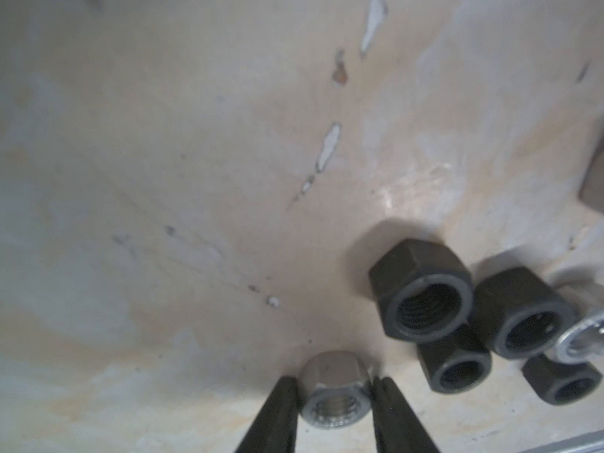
The camera is separated from point (401, 177) by 57mm.
Measured from the camera, point (174, 173) is 57mm away.
From the viewpoint of this photo, point (80, 112) is 52mm away.
